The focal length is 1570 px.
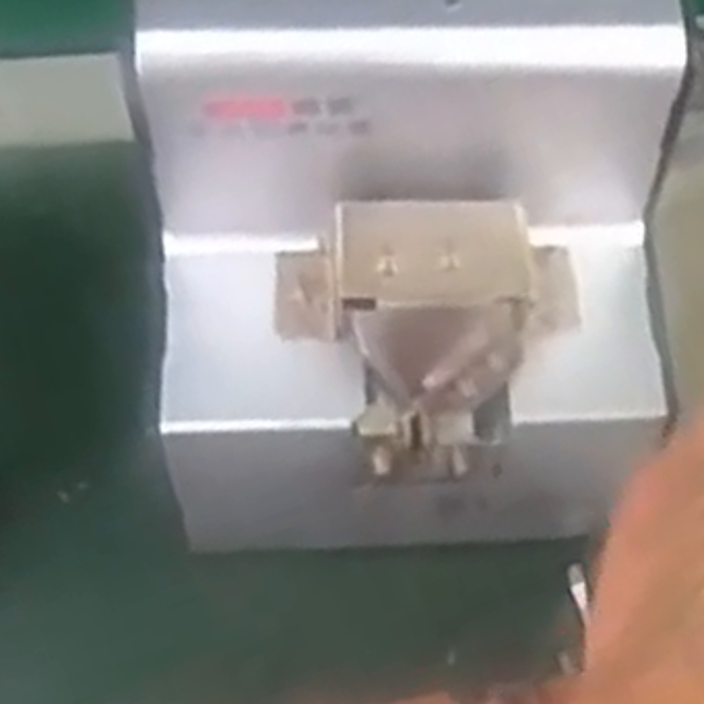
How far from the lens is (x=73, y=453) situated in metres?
0.447

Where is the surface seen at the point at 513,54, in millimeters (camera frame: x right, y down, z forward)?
(36, -66, 349)

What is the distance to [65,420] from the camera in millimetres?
453

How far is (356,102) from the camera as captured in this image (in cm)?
35.3

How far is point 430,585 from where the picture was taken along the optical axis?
0.422 metres

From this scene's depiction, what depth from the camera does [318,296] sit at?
0.375 metres

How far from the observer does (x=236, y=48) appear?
1.124 feet

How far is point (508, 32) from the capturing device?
34.6 centimetres

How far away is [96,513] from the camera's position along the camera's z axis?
1.428 ft

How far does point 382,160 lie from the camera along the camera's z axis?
0.378 meters

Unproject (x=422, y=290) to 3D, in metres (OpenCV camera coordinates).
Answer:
(0.016, -0.014, 0.362)

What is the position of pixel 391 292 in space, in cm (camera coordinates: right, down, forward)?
(0.9, -1.4, 36.3)
